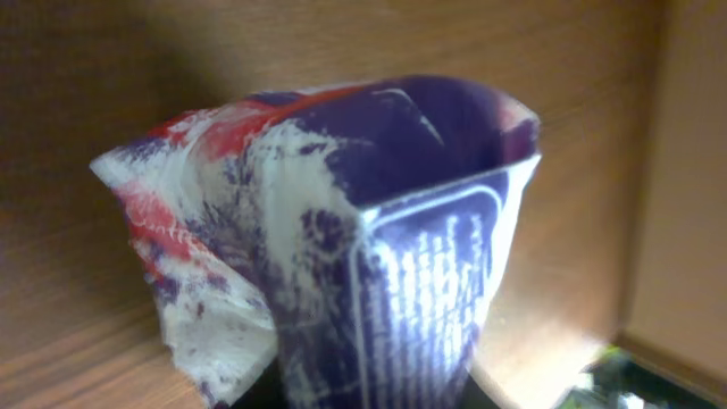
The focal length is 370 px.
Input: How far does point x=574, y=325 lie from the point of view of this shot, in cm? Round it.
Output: 44
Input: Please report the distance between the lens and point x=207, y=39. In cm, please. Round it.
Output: 15
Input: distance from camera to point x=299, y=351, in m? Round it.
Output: 0.06
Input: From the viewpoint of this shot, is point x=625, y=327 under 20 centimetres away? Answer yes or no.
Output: no
